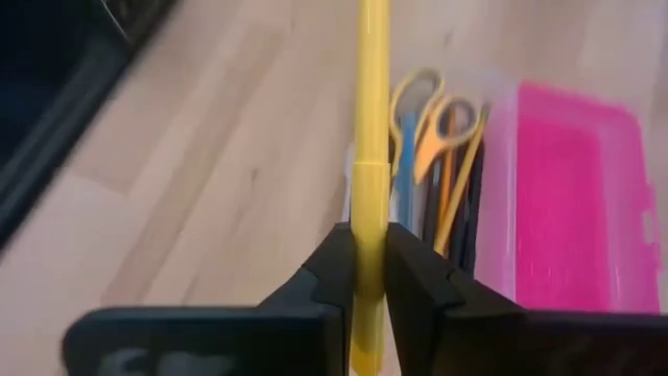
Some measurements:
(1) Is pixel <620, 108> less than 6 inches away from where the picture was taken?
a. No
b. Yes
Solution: a
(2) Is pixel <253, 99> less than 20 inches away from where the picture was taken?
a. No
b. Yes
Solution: b
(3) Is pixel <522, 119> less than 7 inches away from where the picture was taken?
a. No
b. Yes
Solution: a
